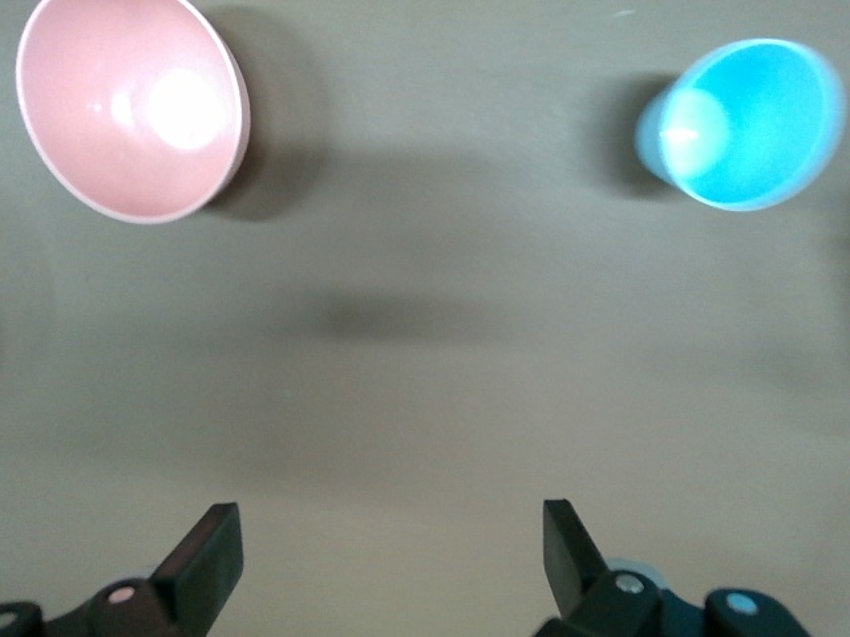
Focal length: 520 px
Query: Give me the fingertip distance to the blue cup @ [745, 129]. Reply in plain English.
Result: The Euclidean distance from the gripper fingertips to the blue cup @ [745, 129] is 290 mm.
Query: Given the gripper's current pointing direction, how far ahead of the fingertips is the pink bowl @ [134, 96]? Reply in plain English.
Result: The forward distance from the fingertips along the approach axis to the pink bowl @ [134, 96] is 204 mm.
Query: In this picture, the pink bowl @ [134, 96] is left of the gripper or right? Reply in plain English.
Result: In the photo, the pink bowl @ [134, 96] is found to the left of the gripper.
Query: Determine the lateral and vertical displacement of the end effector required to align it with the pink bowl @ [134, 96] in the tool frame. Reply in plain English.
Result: The in-plane displacement from the gripper axis to the pink bowl @ [134, 96] amounts to 185 mm to the left and 189 mm up.
